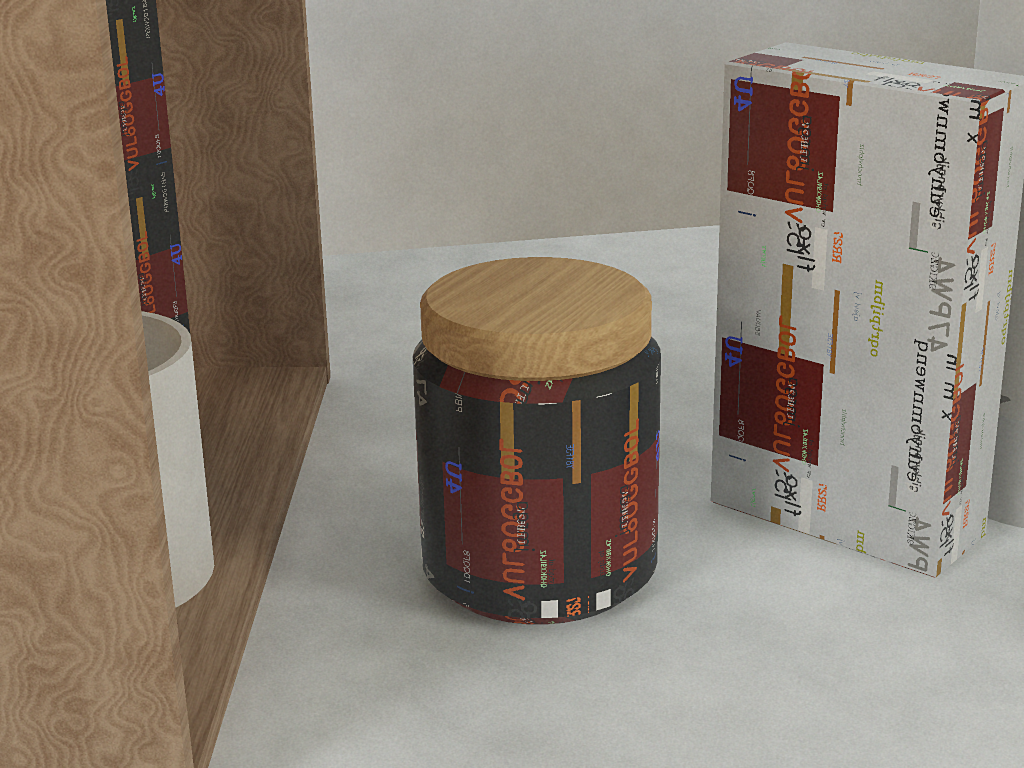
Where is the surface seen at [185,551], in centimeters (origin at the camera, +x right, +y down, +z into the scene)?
(-10.2, 5.3, 52.6)

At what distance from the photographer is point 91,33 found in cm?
35.8

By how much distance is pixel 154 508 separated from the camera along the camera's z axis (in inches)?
15.91

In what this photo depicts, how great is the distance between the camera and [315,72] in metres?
1.044

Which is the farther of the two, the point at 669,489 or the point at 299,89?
the point at 299,89

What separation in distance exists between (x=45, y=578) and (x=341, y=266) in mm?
445

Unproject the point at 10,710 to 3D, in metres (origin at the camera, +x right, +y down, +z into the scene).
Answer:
(-0.128, 0.083, 0.428)

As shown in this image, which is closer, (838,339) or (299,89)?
(838,339)

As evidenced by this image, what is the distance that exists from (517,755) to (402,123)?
66.1cm

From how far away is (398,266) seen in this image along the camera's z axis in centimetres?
84.2

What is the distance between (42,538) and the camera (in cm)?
40.8

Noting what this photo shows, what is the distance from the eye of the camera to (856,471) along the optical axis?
55.7cm

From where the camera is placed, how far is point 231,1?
0.644 meters

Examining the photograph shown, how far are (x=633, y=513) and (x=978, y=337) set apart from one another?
0.122 m

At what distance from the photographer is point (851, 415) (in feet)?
1.807

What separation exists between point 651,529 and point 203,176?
25.2 centimetres

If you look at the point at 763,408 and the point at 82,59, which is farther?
the point at 763,408
